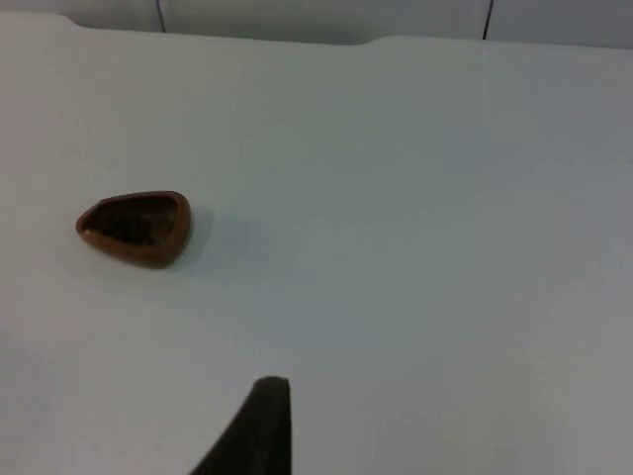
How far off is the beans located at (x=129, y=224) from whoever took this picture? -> around 0.514 m
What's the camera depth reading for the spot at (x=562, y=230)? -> around 0.519 m
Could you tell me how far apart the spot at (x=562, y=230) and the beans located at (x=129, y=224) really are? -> around 0.369 m
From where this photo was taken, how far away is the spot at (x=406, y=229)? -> around 0.524 m
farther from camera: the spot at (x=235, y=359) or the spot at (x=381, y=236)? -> the spot at (x=381, y=236)
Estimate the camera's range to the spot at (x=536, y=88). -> around 0.659 m
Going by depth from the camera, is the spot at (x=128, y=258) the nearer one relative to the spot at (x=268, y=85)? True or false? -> true
